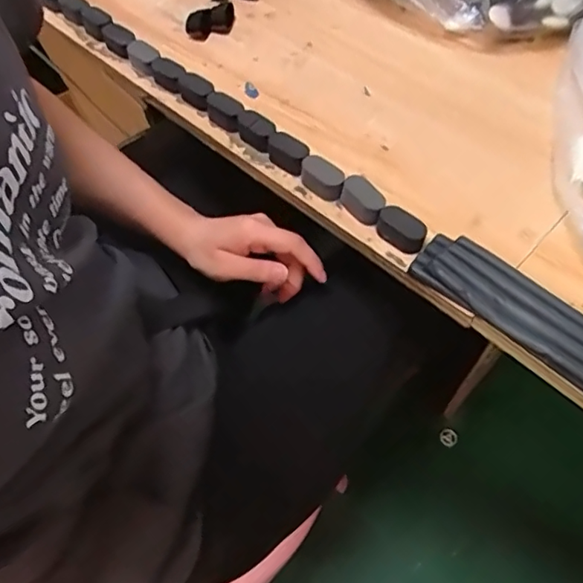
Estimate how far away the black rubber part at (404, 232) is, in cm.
39.7
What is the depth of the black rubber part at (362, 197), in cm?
41.0
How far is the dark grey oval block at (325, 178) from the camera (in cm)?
42.5
